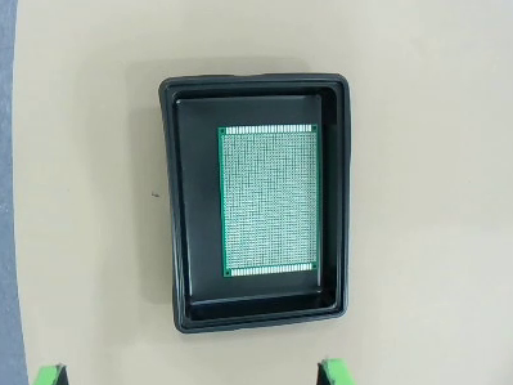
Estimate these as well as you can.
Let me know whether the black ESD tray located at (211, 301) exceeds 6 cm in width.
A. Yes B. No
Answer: A
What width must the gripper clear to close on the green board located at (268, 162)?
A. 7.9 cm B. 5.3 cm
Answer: A
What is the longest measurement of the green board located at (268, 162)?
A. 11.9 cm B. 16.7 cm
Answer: A
